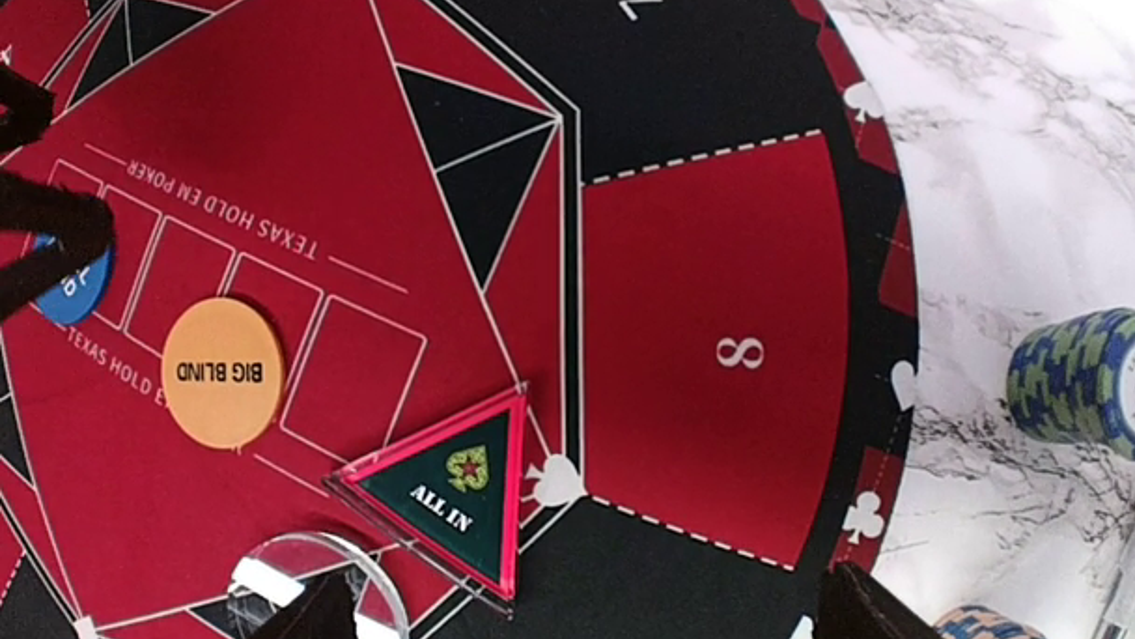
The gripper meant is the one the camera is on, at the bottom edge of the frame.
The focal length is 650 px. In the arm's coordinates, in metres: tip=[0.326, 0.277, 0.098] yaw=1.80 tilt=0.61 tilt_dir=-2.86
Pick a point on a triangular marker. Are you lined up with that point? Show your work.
Triangular marker: pixel (445, 484)
Spot straight below the gripper: (595, 511)
Offset right in the picture ≈ -0.044 m
Offset up in the picture ≈ 0.007 m
Picture right, in the arm's axes = (cos(yaw), sin(yaw)) = (cos(1.80), sin(1.80)) = (-0.227, 0.974)
Picture up, in the arm's axes = (-sin(yaw), cos(yaw)) = (-0.974, -0.227)
Move = offset right × picture right + offset up × picture up = -0.044 × (-0.227, 0.974) + 0.007 × (-0.974, -0.227) = (0.003, -0.044) m
Goal = tip + move = (0.326, 0.277) + (0.003, -0.044) = (0.329, 0.233) m
Length of the move = √(0.003² + (-0.044)²) = 0.044 m
Lined up (within 0.02 m)? 0.044 ≥ 0.02, so no
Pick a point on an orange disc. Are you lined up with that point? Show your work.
Orange disc: pixel (221, 355)
Spot straight below the gripper: (595, 511)
Offset right in the picture ≈ -0.120 m
Offset up in the picture ≈ 0.043 m
Picture right, in the arm's axes = (cos(yaw), sin(yaw)) = (cos(1.80), sin(1.80)) = (-0.227, 0.974)
Picture up, in the arm's axes = (-sin(yaw), cos(yaw)) = (-0.974, -0.227)
Move = offset right × picture right + offset up × picture up = -0.120 × (-0.227, 0.974) + 0.043 × (-0.974, -0.227) = (-0.015, -0.127) m
Goal = tip + move = (0.326, 0.277) + (-0.015, -0.127) = (0.311, 0.150) m
Length of the move = √((-0.015)² + (-0.127)²) = 0.128 m
Lined up (within 0.02 m)? 0.128 ≥ 0.02, so no
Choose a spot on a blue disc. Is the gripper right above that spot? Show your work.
Blue disc: pixel (77, 298)
Spot straight below the gripper: (595, 511)
Offset right in the picture ≈ -0.192 m
Offset up in the picture ≈ 0.062 m
Picture right, in the arm's axes = (cos(yaw), sin(yaw)) = (cos(1.80), sin(1.80)) = (-0.227, 0.974)
Picture up, in the arm's axes = (-sin(yaw), cos(yaw)) = (-0.974, -0.227)
Move = offset right × picture right + offset up × picture up = -0.192 × (-0.227, 0.974) + 0.062 × (-0.974, -0.227) = (-0.017, -0.201) m
Goal = tip + move = (0.326, 0.277) + (-0.017, -0.201) = (0.309, 0.076) m
Length of the move = √((-0.017)² + (-0.201)²) = 0.202 m
Lined up (within 0.02 m)? 0.202 ≥ 0.02, so no
